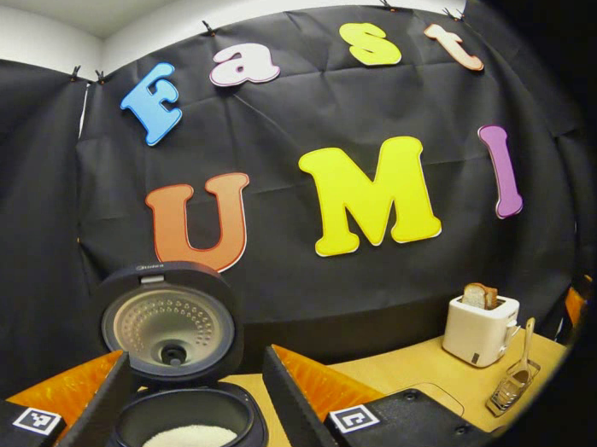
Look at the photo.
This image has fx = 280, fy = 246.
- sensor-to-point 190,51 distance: 76.8 centimeters.
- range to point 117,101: 77.8 centimeters.
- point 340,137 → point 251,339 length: 64.1 centimeters.
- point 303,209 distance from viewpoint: 68.4 centimeters.
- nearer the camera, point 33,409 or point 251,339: Point 33,409.
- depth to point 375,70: 67.1 centimeters.
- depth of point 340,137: 67.5 centimeters.
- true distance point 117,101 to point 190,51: 36.7 centimeters.
